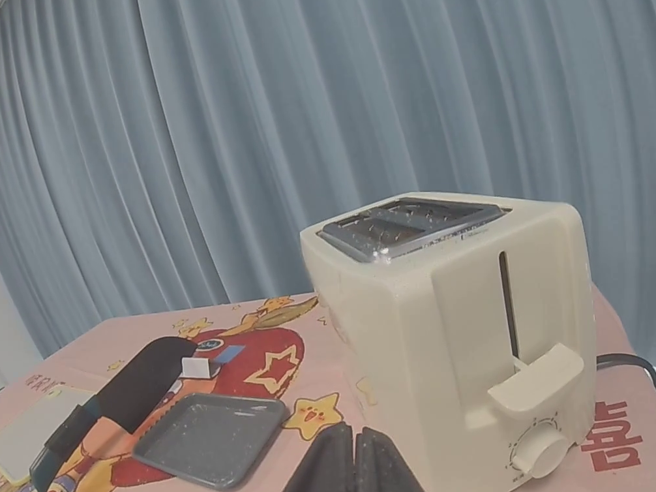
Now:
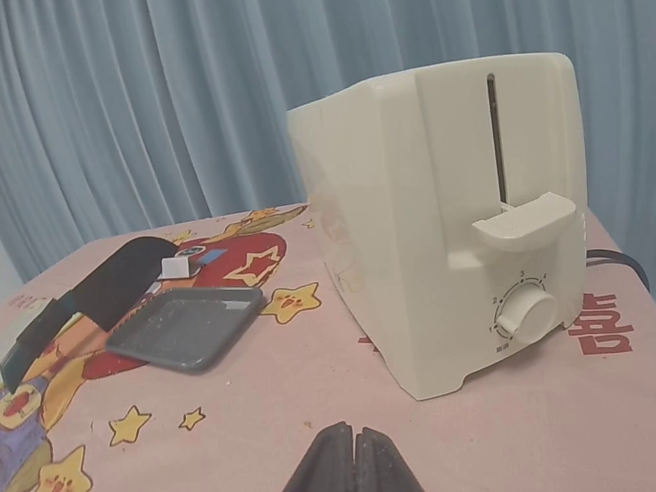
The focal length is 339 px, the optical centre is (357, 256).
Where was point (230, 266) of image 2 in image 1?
[250, 367]
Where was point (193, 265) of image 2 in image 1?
[213, 364]
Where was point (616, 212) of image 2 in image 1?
[625, 269]
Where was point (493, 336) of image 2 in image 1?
[509, 471]
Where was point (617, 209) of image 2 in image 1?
[627, 261]
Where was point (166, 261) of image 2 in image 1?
[186, 361]
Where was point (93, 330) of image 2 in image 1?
[117, 431]
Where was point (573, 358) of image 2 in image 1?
[585, 476]
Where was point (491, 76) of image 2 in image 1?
[502, 253]
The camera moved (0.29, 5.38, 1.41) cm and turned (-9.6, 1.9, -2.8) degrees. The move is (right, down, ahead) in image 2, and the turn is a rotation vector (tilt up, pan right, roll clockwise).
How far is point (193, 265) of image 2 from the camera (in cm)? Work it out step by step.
Match in image 1: (213, 364)
Lens distortion: too large to triangulate
Depth by eye: about 44.6 cm
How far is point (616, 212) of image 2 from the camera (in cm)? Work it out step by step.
Match in image 1: (625, 269)
Lens distortion: too large to triangulate
Depth by eye: about 87.5 cm
